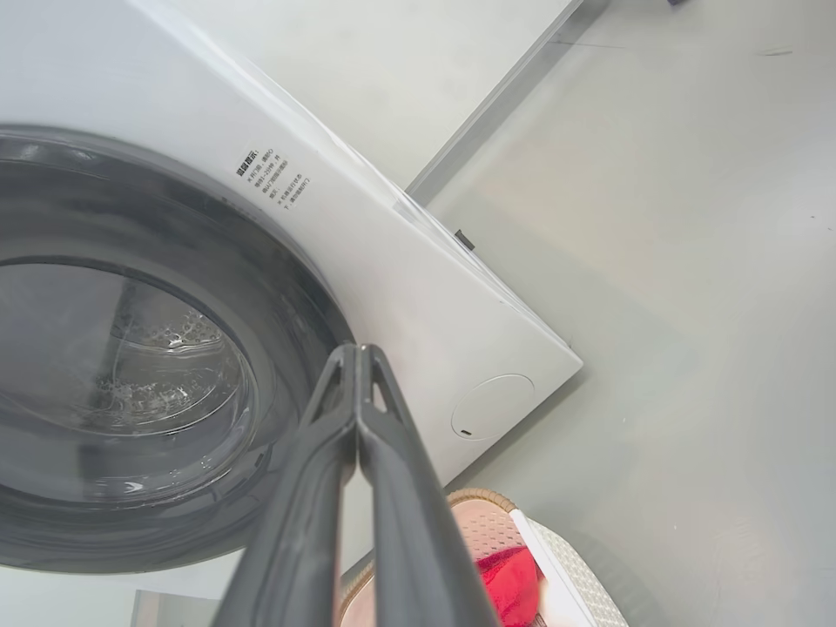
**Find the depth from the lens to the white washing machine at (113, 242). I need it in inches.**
12.1

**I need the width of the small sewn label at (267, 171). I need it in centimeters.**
3.2

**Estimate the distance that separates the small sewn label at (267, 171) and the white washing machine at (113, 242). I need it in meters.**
0.124

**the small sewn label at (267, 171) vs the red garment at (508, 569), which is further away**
red garment

